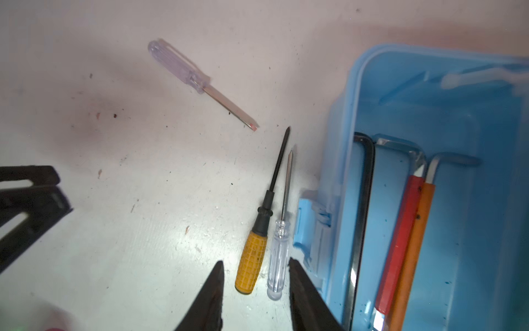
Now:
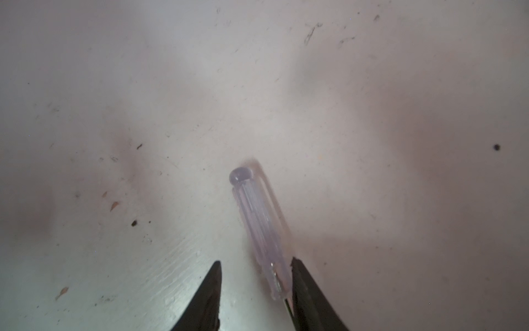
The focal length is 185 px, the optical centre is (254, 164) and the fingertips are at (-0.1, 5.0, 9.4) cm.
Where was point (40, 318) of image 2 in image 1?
[97, 192]
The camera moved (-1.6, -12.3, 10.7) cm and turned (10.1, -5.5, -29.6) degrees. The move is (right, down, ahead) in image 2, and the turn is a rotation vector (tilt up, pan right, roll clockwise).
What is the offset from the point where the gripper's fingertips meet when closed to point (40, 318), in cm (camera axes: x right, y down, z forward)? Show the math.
Same point in image 1: (97, 192)
Lens distortion: small
Corrected for the turn = (97, 192) rotated by (-10.1, 5.5, 29.6) degrees = (123, 149)
Disparity in y = 149 - 318 = -169 px
Pixels from centre = 149 - 164 = -15 px
Depth = (focal length · move down - pixels from centre · move ahead) / disparity = (185 · (-12.3) - (-15) · 10.7) / (-169) = (-2275.5 - (-160.5)) / (-169) = -2115 / (-169) = 12.5 cm
Right of the camera ≈ -14.5 cm
Down from the camera ≈ 9.8 cm
Offset = (right, down, depth) - fingertips = (-14.5, 9.8, 12.5) - (-0.1, 5.0, 9.4) = (-14.4, 4.8, 3.1) cm
Would the fingertips close on that exact spot? no
